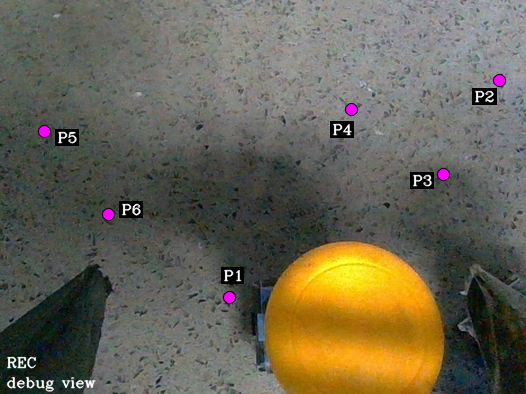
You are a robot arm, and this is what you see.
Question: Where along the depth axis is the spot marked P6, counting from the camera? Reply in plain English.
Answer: Close to 16.6 centimeters.

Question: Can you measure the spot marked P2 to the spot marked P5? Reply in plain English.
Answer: Close to 19.1 centimeters.

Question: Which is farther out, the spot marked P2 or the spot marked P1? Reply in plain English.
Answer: The more distant is the spot marked P2.

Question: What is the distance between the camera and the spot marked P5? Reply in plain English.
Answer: Looks like 17.5 centimeters.

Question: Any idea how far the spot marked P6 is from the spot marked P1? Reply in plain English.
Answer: Somewhere around 5.5 centimeters.

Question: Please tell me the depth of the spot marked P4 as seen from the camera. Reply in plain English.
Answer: It's about 18.6 centimeters away.

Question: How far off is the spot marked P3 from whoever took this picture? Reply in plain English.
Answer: About 17.9 centimeters.

